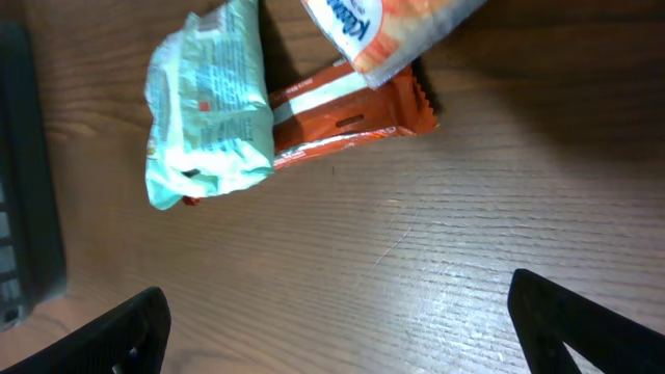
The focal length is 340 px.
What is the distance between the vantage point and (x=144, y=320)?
0.078 meters

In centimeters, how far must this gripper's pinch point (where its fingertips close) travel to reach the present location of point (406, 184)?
9.2

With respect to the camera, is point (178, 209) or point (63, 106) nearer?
point (178, 209)

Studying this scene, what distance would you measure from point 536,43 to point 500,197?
6.5cm

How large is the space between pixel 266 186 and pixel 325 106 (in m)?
0.077

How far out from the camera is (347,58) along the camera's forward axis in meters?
0.135

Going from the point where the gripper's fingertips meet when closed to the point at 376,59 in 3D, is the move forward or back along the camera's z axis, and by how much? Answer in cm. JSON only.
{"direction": "forward", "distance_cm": 3.6}

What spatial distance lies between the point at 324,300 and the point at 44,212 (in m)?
0.366

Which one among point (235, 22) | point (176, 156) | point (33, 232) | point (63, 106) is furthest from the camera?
point (33, 232)

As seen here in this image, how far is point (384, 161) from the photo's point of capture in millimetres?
175

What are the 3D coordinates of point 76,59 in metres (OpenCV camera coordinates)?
(-0.242, -0.120, 0.319)

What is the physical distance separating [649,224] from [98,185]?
40.5cm

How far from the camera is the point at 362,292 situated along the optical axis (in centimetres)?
19.3

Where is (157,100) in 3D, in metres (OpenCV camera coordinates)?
(-0.090, -0.045, 0.176)

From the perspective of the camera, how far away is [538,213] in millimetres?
143

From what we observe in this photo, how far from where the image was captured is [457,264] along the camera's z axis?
6.42 inches

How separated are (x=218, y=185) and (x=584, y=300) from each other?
5.92 inches

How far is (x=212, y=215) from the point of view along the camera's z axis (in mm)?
250

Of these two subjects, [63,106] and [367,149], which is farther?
[63,106]

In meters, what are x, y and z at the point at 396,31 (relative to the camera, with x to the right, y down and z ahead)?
(0.025, -0.058, 0.127)

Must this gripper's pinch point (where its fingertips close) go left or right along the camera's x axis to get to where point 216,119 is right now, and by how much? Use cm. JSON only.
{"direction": "left", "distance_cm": 5.6}

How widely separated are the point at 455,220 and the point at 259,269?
137 mm

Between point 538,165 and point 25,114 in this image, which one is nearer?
point 538,165

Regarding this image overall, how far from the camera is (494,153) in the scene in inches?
5.82

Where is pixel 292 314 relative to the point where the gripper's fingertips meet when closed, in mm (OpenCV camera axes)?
(-24, 50, 128)

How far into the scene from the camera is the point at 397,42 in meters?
0.128

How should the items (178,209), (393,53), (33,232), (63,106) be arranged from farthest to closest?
(33,232)
(63,106)
(178,209)
(393,53)
